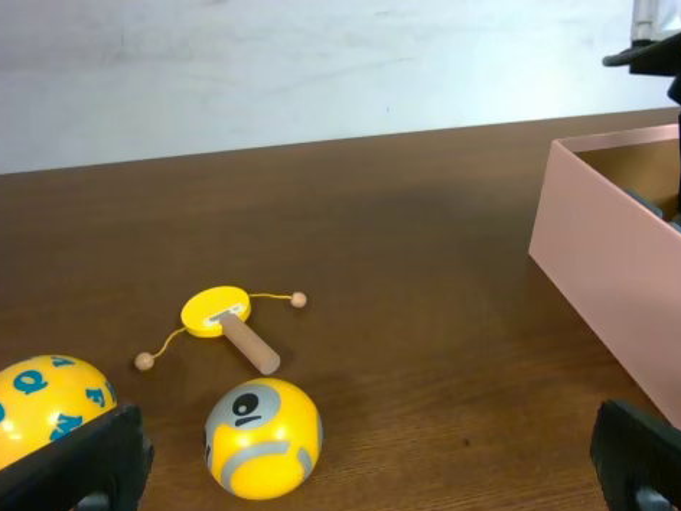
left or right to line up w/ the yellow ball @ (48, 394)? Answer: Left
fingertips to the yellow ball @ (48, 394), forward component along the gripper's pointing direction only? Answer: 101 millimetres
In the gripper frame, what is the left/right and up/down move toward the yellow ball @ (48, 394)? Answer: 157 millimetres left; 84 millimetres down
